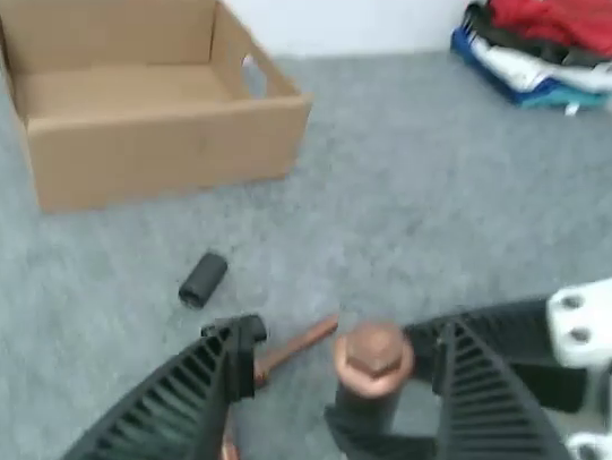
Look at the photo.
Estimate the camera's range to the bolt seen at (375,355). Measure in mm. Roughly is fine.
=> About 129 millimeters.
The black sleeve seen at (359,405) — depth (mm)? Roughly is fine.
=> About 138 millimeters.
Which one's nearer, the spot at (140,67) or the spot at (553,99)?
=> The spot at (140,67).
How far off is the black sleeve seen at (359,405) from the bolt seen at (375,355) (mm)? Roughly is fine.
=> About 19 millimeters.
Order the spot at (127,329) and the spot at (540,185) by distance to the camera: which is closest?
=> The spot at (127,329).
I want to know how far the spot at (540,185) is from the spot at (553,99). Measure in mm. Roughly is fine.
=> About 177 millimeters.
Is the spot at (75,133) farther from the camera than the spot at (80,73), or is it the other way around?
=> The spot at (80,73).
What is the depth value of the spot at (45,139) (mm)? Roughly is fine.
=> About 292 millimeters.
